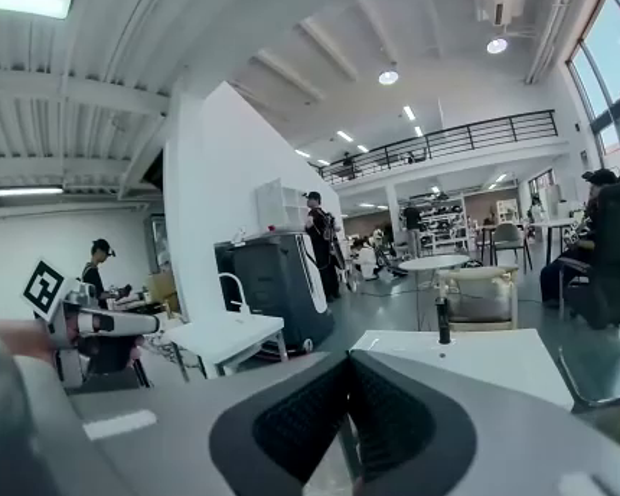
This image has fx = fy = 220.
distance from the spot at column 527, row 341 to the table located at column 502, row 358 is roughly 0.4 ft
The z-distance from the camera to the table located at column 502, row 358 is 1.6 ft.
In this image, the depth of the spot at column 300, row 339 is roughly 5.6 ft.
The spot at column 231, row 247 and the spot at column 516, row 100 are 24.2 ft apart.
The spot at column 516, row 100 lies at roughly 11.6 ft from the camera.
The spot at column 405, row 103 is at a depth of 19.3 ft.
